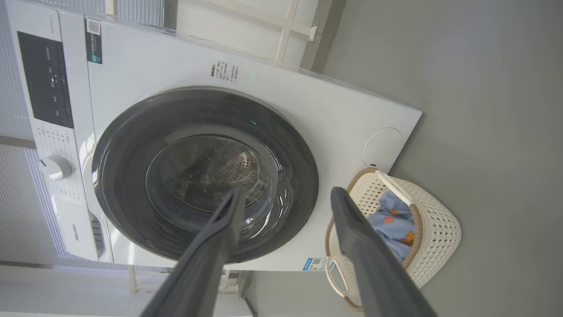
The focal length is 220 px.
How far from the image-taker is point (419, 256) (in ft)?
1.135

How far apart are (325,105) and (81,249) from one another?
69.1cm

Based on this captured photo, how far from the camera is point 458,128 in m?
0.428

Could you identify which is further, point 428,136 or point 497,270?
point 428,136

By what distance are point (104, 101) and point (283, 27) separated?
3.183 feet

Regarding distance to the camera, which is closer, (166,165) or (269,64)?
(269,64)

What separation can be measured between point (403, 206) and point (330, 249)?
0.743ft

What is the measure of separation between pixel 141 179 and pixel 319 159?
38.9 cm

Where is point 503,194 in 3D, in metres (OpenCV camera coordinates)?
(0.362, 0.062, 0.337)

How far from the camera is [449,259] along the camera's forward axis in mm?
398

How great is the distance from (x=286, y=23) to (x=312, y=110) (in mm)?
867

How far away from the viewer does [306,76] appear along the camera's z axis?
404mm

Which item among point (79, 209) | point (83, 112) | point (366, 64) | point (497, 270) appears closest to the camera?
point (497, 270)

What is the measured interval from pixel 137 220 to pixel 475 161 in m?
0.697

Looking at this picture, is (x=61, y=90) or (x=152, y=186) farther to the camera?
(x=152, y=186)

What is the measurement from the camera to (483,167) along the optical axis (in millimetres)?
373

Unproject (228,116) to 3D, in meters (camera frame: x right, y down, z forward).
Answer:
(-0.089, -0.069, 0.376)

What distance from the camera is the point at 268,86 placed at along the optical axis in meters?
0.401

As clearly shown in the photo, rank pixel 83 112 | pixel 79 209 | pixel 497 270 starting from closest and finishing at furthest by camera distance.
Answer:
pixel 497 270, pixel 83 112, pixel 79 209

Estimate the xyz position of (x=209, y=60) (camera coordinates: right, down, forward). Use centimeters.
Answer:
(-11.9, -16.1, 36.6)

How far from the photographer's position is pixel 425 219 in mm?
354

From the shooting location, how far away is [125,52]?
34.0 cm

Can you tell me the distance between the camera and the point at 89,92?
0.362 metres
